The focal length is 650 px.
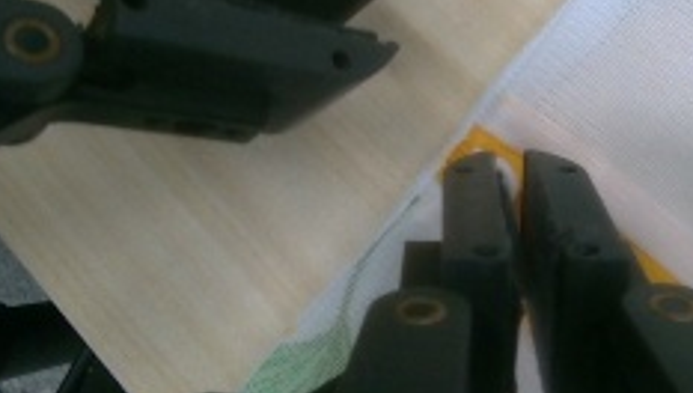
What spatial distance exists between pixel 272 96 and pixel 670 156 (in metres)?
0.069

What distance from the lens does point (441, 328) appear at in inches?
2.41

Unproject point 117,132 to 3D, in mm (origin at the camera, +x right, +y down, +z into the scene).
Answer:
(-51, -15, 155)

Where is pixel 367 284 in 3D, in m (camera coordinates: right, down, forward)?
(0.005, 0.018, 0.134)

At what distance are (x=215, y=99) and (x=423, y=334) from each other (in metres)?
0.043

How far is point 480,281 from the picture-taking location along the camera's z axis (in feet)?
0.228

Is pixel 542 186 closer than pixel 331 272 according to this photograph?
Yes

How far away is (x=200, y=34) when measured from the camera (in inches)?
3.06

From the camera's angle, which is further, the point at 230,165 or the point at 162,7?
the point at 230,165

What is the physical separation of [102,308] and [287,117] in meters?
0.092

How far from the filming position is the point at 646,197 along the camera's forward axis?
0.354 ft

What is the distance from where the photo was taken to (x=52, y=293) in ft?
0.554

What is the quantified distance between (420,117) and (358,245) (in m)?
0.029

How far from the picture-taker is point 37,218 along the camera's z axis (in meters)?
0.168

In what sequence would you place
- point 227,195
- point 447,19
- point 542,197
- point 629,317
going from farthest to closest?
point 227,195, point 447,19, point 542,197, point 629,317

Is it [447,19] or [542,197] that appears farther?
[447,19]

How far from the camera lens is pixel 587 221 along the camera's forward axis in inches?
2.86

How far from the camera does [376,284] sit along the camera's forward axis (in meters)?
0.133

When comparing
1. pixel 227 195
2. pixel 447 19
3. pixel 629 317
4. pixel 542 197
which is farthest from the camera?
pixel 227 195

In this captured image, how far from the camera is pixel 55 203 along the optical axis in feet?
0.541

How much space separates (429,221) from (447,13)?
1.59 inches

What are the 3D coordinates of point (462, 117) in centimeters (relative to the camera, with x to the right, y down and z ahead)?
(2.2, -1.5, 12.2)
